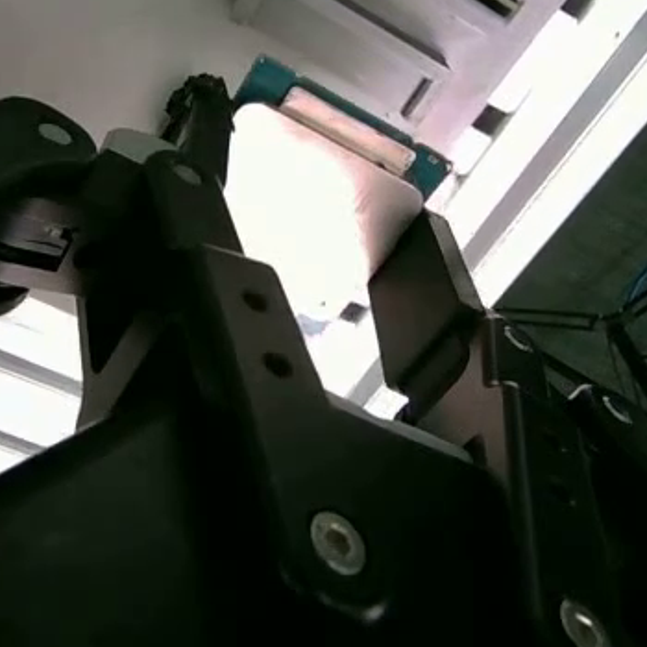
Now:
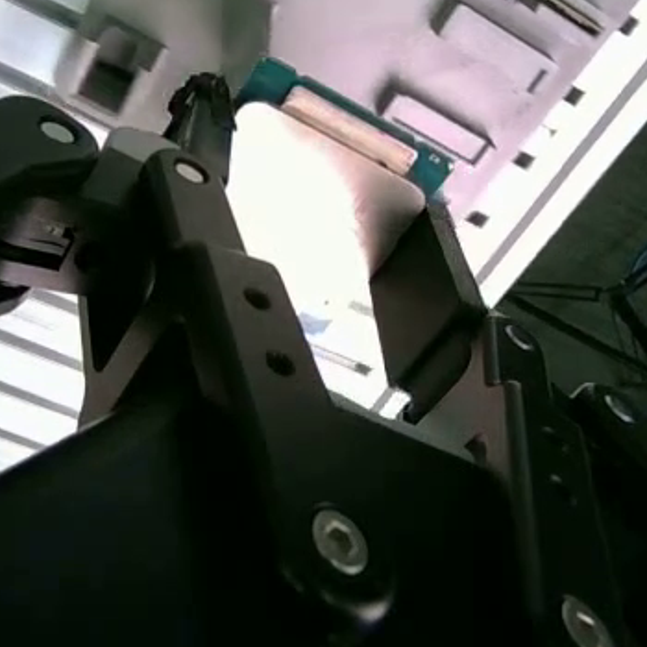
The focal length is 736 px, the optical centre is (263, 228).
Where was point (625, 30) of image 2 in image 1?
[575, 8]
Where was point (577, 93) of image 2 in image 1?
[498, 117]
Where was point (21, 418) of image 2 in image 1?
out of view
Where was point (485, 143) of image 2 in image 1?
hidden
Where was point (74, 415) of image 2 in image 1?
out of view
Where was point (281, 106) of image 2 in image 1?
moved
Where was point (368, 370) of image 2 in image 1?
hidden
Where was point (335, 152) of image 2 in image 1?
moved
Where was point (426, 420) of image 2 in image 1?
on the gripper
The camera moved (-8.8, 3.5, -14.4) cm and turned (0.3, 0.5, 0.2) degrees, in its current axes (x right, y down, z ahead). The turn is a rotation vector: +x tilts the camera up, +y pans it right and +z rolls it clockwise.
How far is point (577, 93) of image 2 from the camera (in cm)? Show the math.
Same point in image 1: (498, 117)
Lens distortion: small
With the camera's turn undone = (498, 117) rotated by (-0.3, -0.5, -0.2) degrees = (490, 120)
Shift in x = 490 − 577 = -87 px
Pixels from centre = 490 − 263 = 227 px
Depth = (focal length × move right − pixels from centre × move ahead) ÷ shift = (736 × (-8.8) − 227 × (-14.4)) ÷ (-87) = (-6476.8 − (-3268.8)) ÷ (-87) = -3208 ÷ (-87) = 36.9 cm
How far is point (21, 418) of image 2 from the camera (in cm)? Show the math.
Same point in image 1: out of view, so can't triangulate
Depth ≈ 47.3 cm
